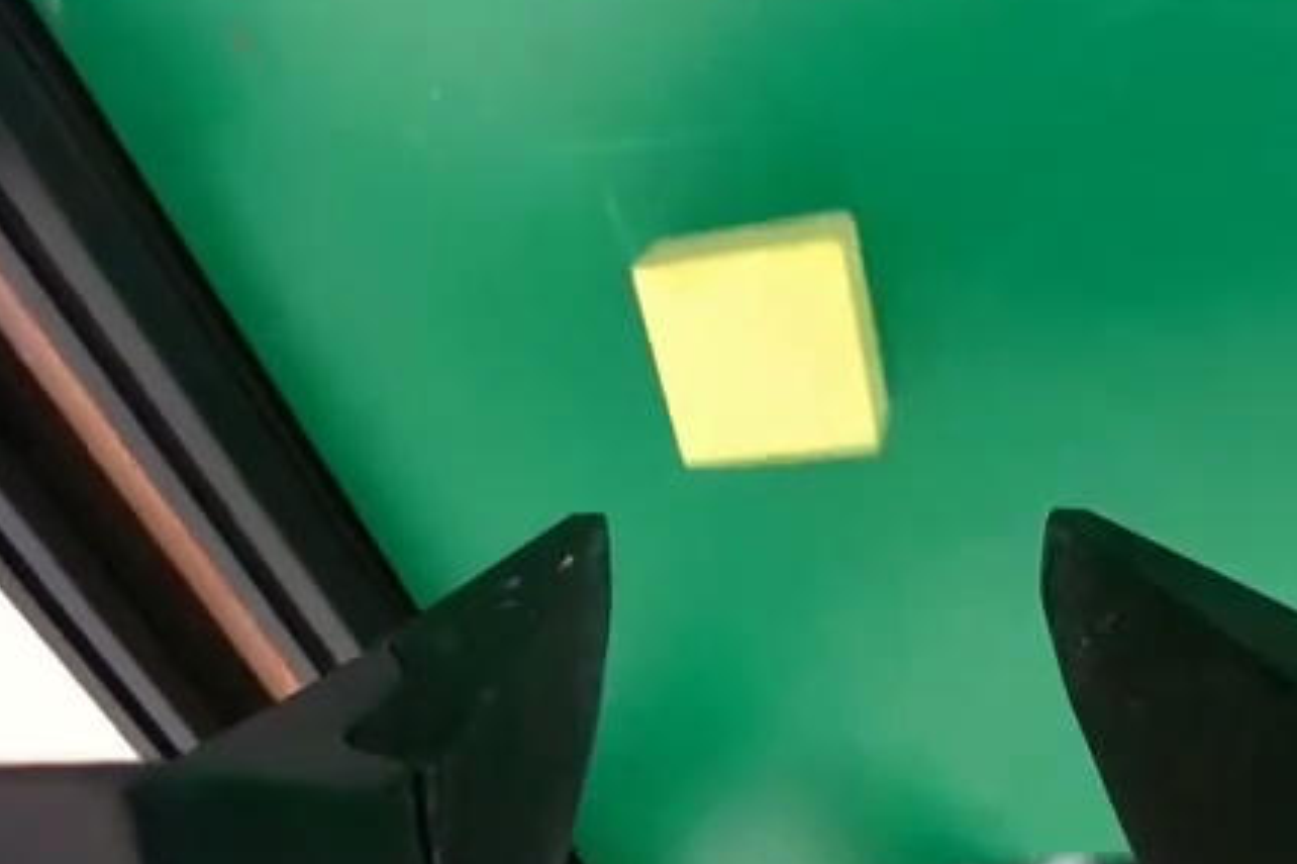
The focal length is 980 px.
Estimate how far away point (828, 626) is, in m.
0.187
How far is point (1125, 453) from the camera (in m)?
0.158
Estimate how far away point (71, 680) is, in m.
0.222
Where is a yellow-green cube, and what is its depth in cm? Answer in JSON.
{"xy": [765, 347], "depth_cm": 14.4}
